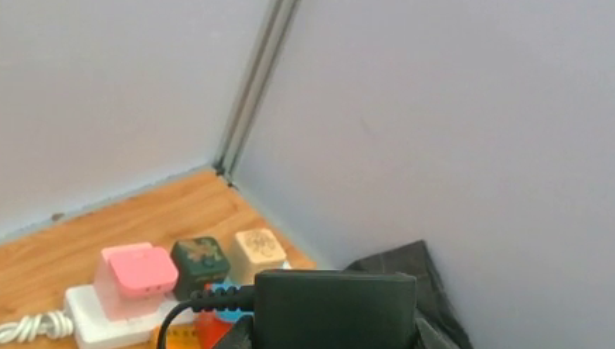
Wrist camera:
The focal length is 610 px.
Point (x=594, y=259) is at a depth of 0.721 m.
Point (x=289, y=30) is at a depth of 0.908 m.
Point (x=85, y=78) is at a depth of 0.717 m.
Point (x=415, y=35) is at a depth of 0.791 m.
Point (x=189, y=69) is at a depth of 0.846 m.
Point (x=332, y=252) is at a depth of 0.976 m.
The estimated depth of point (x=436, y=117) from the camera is 0.803 m.
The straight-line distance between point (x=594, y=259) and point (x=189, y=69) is 0.578 m.
